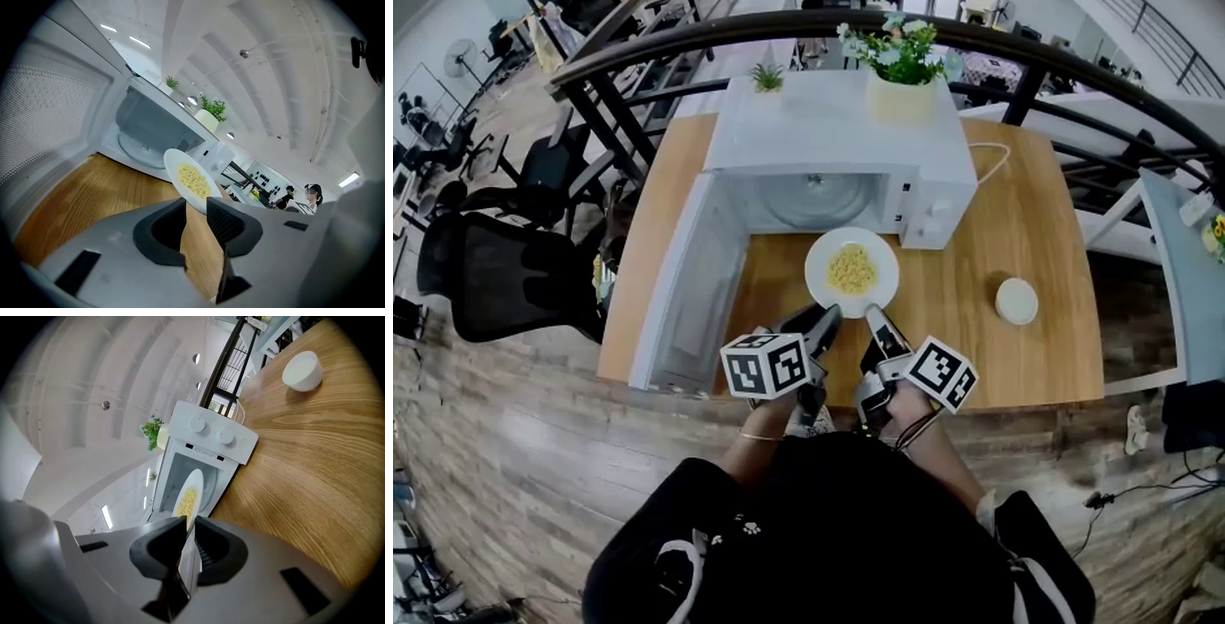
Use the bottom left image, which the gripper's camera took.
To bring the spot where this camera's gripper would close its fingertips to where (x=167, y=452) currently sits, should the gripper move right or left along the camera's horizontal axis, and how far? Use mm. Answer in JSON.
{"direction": "left", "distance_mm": 70}

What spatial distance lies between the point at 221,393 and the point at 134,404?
132.26 inches

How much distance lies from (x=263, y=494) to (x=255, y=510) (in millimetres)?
41

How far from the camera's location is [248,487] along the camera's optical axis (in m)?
0.22

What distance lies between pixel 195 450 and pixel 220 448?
7.6cm

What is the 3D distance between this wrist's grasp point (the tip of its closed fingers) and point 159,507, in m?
0.30

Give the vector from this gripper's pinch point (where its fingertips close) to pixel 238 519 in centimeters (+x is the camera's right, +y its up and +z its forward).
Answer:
(12.9, -7.3, 10.2)

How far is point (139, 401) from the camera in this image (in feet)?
8.31

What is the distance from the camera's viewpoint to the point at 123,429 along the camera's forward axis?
2494 mm

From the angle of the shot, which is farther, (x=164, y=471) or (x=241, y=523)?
(x=164, y=471)

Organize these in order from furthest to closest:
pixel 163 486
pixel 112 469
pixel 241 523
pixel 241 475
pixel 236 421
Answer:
pixel 112 469, pixel 236 421, pixel 163 486, pixel 241 475, pixel 241 523

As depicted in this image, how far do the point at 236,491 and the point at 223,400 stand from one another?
30.43 inches

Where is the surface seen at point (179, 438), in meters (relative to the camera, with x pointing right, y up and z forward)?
(-0.033, 0.088, 0.229)

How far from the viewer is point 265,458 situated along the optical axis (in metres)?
0.19

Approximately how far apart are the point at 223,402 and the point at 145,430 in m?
0.69

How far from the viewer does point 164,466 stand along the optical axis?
29.0 cm

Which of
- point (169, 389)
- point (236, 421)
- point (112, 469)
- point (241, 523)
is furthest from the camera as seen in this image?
point (169, 389)

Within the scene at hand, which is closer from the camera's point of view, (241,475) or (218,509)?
(241,475)

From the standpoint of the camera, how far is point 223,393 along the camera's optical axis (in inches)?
22.95

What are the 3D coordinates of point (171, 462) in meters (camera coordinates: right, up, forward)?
(-0.068, 0.028, 0.286)

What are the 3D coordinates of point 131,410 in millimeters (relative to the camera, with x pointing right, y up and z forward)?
(-2089, 2103, 2434)

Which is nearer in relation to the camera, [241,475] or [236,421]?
[241,475]

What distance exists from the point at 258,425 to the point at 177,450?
0.28m

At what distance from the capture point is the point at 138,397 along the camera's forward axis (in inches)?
94.19

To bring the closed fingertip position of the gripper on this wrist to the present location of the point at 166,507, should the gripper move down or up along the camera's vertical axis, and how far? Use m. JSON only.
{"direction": "down", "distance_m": 0.120}

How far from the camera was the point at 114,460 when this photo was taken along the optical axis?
1628 millimetres

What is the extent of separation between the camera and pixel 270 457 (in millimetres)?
172
